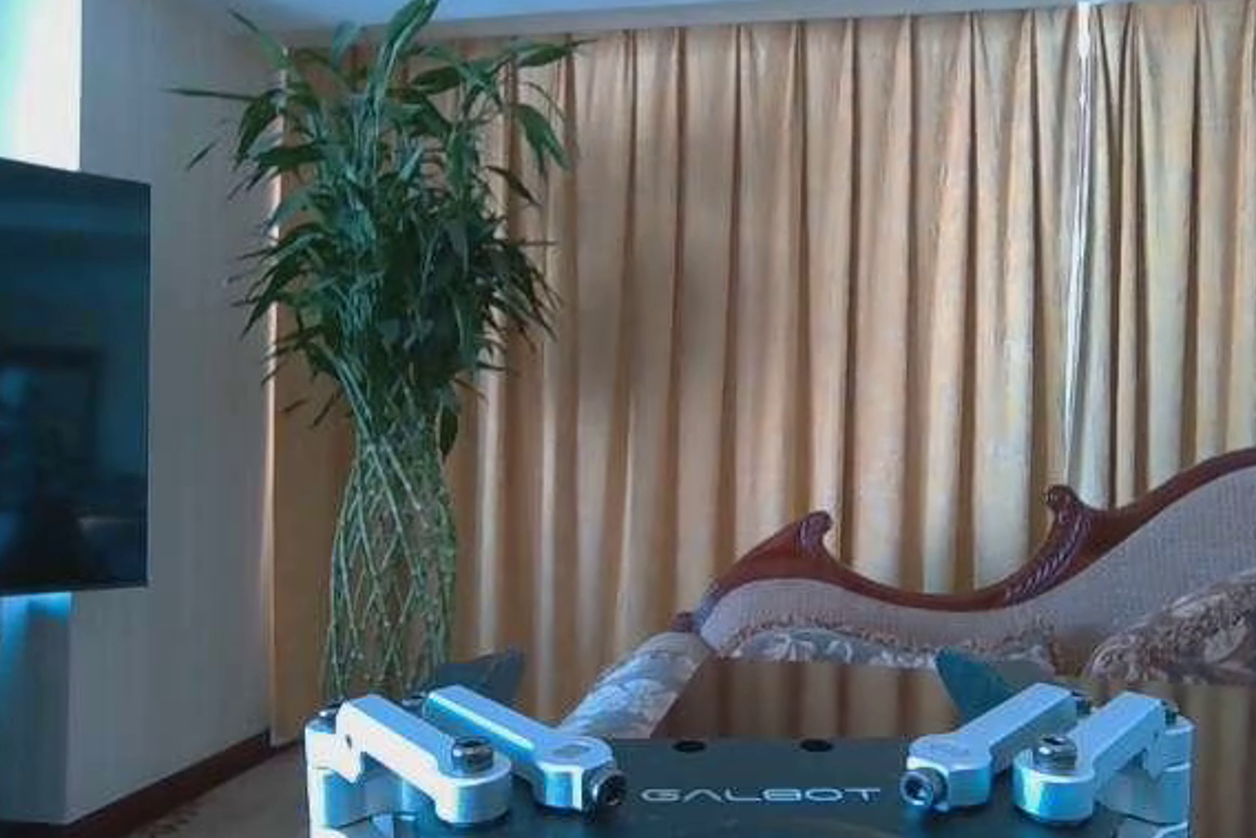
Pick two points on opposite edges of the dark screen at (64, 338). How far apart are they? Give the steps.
Physical span: about 92.3 cm
Opposite edges: (64, 171), (64, 591)
Apparent span = 591 - 171 = 420 px
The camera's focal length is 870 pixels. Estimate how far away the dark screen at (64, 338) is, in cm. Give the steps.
Depth = focal length * physical span / apparent span = 870 * 92.3 / 420 = 191.2 cm
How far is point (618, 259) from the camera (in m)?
2.71
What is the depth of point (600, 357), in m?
2.72
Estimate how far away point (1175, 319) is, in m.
2.48
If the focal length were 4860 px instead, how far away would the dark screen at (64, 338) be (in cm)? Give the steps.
Depth = focal length * physical span / apparent span = 4860 * 92.3 / 420 = 1068.0 cm
